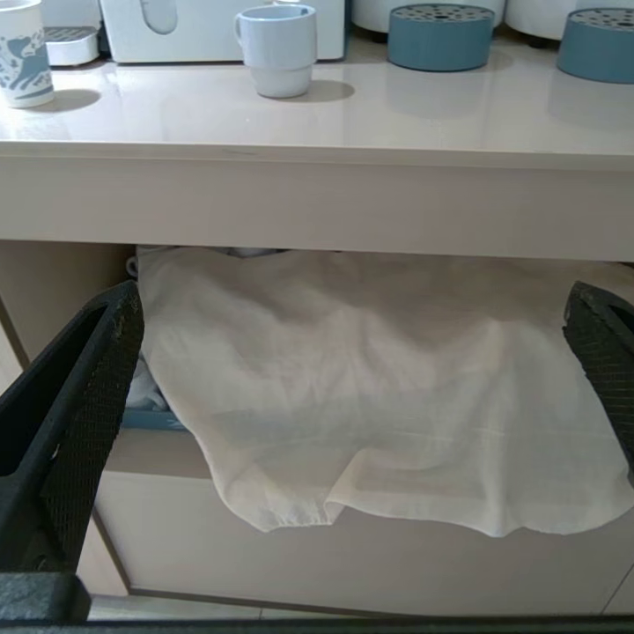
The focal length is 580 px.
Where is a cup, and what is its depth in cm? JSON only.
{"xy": [274, 27], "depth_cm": 53.5}
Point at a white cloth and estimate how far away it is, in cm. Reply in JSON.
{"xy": [375, 386], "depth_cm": 77.0}
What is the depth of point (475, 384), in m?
0.740
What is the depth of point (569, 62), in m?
0.622
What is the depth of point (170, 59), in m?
0.679
